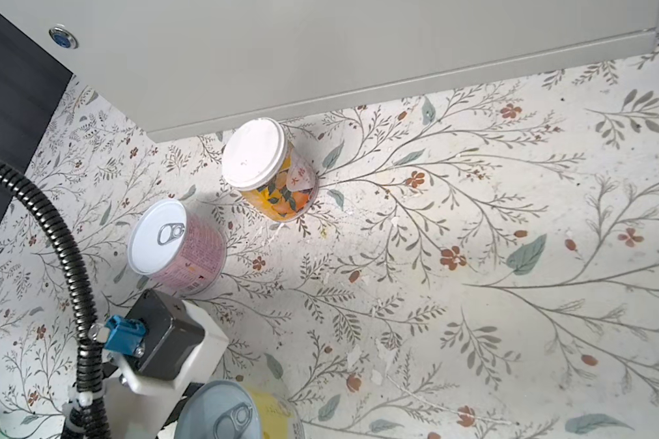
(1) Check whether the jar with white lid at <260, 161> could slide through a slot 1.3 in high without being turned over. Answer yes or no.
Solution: No.
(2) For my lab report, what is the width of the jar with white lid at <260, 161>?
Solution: 2.3 in.
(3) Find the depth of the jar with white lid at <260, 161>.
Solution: 14.7 in.
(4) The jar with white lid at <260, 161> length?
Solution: 3.7 in.
